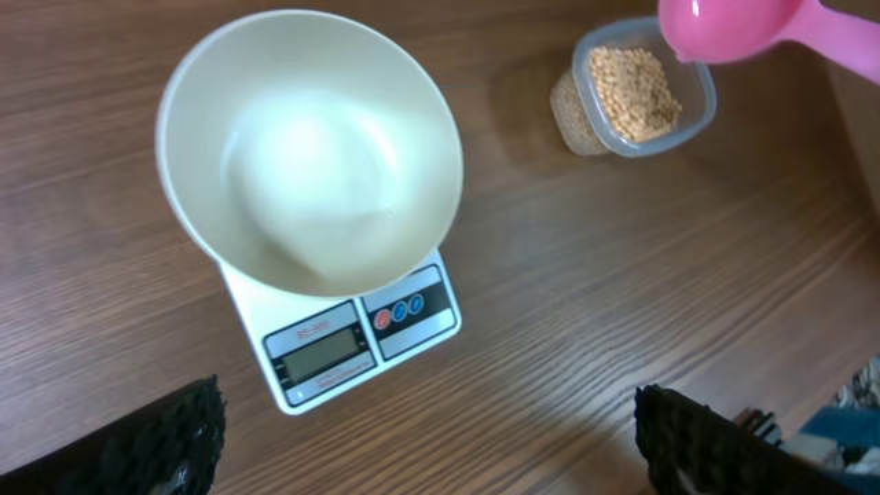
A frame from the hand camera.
sideways offset the red button @ column 382, row 316 vs gripper
Use centimetres. Number only. Use signs: + is right.
Answer:
-4
sideways offset the bowl @ column 310, row 143 vs gripper
Use centimetres. Number only. Positive means right.
Answer:
-9
sideways offset the white scale @ column 327, row 343 vs gripper
Use centimetres. Number only. Use signs: + is right.
Answer:
-8
Tell me how much farther the gripper must advance to line up with the bowl @ column 310, row 143. Use centimetres. Number only.
Answer:
24
Along the approach direction, how far is the red button @ column 382, row 316 past the fingertips? Use centimetres. Number only.
Answer:
21
Approach-axis distance from fingertips to the white scale @ column 327, row 343, please. Use centimetres. Number only.
Answer:
19
